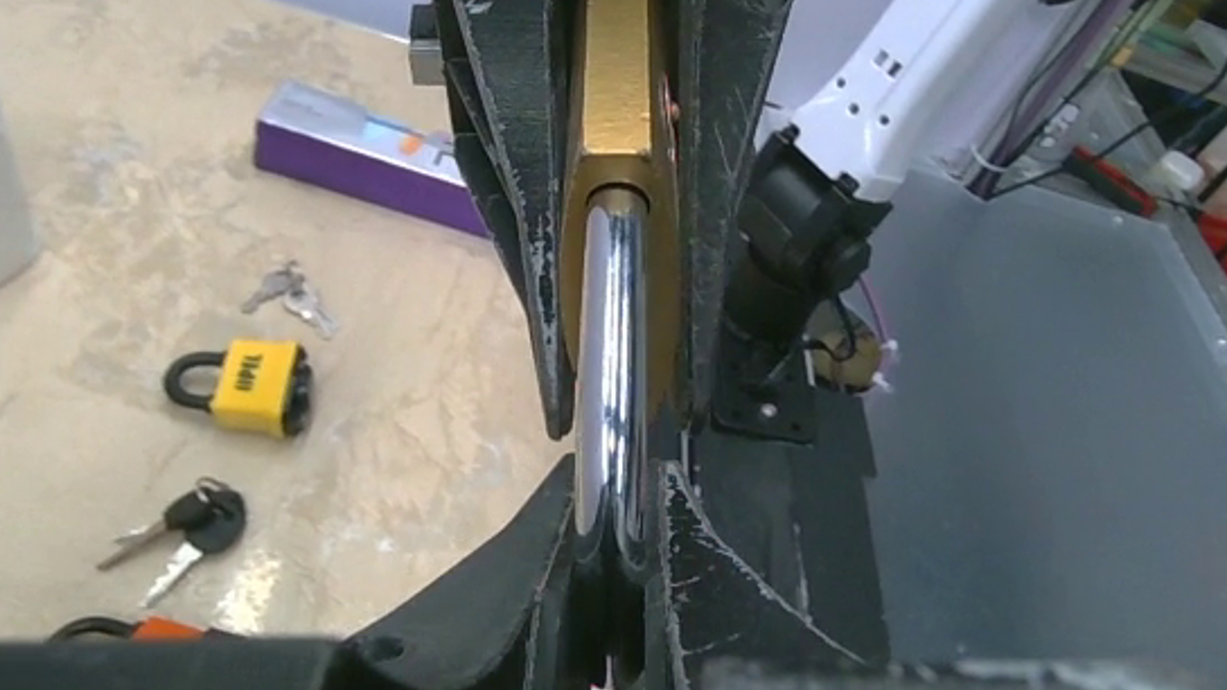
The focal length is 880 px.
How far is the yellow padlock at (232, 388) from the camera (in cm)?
41.9
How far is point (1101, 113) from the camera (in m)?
1.084
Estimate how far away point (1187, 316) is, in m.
0.834
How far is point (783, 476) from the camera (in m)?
0.539
